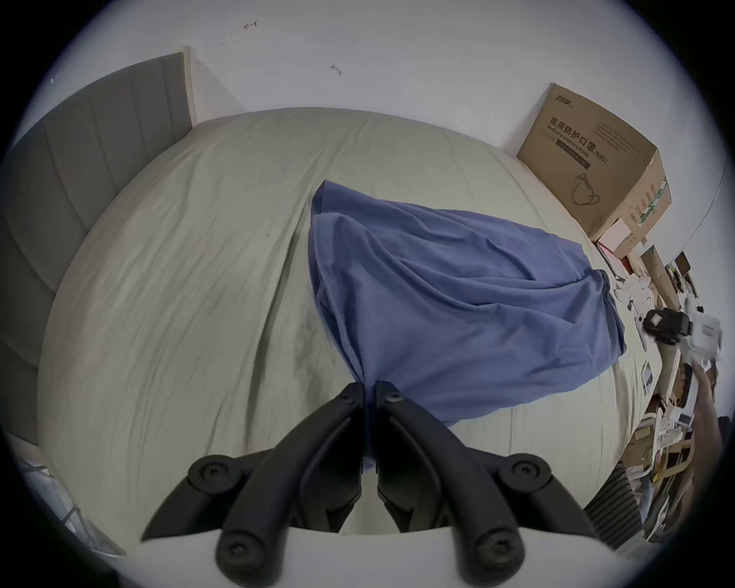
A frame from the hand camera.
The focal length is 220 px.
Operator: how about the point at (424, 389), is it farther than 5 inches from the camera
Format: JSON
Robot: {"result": true}
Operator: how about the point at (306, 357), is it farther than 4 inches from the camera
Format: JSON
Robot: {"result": true}
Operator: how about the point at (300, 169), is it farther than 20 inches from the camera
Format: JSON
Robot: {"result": false}
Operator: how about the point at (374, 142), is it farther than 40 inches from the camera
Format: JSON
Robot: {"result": false}
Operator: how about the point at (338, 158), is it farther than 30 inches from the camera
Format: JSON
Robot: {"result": false}
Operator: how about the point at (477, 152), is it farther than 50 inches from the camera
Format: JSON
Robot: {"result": false}
